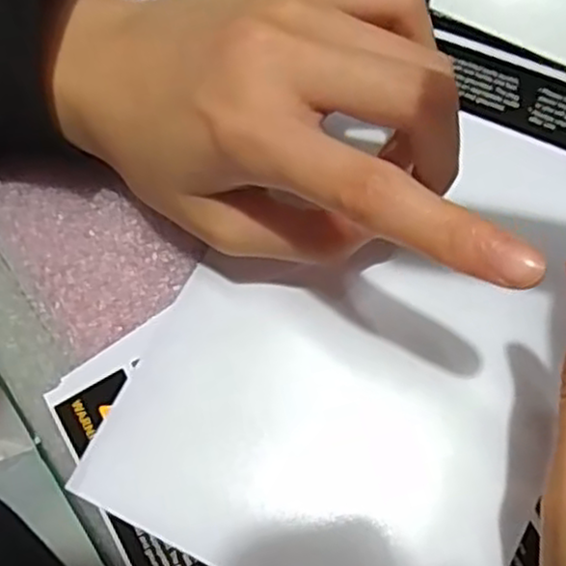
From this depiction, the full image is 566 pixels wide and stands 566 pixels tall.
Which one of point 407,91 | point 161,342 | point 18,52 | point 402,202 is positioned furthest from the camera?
point 161,342

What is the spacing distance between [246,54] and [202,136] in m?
0.023

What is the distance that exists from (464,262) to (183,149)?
0.274ft

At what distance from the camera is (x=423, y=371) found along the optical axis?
223 millimetres

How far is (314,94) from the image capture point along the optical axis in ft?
0.609

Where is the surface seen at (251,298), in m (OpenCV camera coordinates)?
(-0.010, 0.005, 0.241)

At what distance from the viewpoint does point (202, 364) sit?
0.775 ft

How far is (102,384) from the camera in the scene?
23.6 cm

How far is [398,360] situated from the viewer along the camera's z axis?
0.225 meters

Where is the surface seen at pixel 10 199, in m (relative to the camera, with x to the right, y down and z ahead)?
(-0.096, -0.029, 0.265)

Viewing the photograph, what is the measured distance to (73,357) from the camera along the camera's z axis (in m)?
0.245

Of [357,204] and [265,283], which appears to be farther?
[265,283]

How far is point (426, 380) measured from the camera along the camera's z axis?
222 mm

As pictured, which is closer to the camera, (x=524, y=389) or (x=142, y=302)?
(x=524, y=389)

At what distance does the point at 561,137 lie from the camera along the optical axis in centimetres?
24.9

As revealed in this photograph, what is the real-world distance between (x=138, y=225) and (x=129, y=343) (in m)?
0.043

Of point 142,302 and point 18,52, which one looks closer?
point 18,52

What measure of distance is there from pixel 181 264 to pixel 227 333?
3.1cm

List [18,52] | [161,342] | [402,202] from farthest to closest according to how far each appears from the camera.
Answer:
[161,342], [18,52], [402,202]

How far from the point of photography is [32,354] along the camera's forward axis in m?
0.251

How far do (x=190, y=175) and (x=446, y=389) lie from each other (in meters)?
0.098

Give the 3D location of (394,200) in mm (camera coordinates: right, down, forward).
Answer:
(24, -18, 162)

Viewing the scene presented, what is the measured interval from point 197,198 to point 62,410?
83mm
